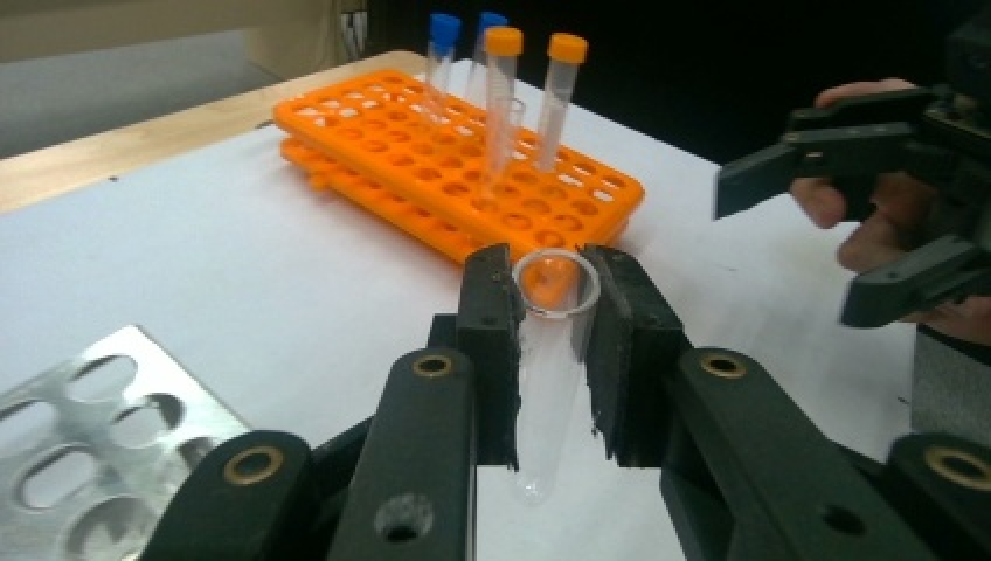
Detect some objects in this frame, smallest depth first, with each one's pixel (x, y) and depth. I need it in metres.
1. orange capped tube: [503, 45]; 0.285 m
2. orange test tube rack: [368, 139]; 0.338 m

